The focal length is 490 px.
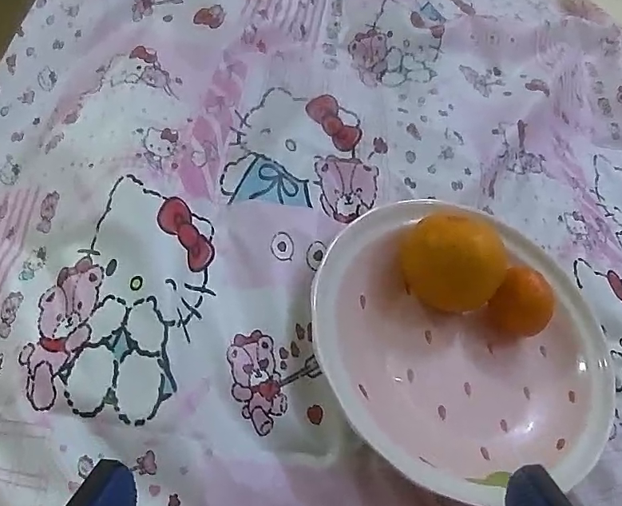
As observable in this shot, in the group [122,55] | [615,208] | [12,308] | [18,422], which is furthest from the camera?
[615,208]

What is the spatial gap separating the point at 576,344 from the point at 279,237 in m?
0.204

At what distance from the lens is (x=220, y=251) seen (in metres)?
0.276

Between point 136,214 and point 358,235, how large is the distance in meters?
0.128

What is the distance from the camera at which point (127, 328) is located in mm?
222

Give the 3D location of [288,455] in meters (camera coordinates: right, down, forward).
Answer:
(-0.011, 0.095, 0.220)

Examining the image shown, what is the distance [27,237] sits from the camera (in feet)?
0.871

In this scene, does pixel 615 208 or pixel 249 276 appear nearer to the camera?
pixel 249 276

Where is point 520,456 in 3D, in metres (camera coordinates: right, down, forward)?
(0.118, 0.109, 0.239)

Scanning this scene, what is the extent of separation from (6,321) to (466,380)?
0.260 meters

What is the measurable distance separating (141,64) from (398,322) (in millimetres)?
265

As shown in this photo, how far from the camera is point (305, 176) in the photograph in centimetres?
32.5

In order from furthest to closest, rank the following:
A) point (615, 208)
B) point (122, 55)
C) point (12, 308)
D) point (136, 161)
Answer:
point (615, 208)
point (122, 55)
point (136, 161)
point (12, 308)

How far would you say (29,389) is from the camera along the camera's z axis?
7.80 inches

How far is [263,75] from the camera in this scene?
39.1 cm

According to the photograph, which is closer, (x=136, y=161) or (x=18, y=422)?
(x=18, y=422)

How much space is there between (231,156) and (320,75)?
0.138 meters

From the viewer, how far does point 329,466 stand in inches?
8.66

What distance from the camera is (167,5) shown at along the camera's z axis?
1.276ft

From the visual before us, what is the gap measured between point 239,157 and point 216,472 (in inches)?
7.88

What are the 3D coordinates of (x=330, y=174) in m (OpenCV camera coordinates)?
(0.013, -0.053, 0.331)

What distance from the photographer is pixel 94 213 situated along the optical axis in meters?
0.260
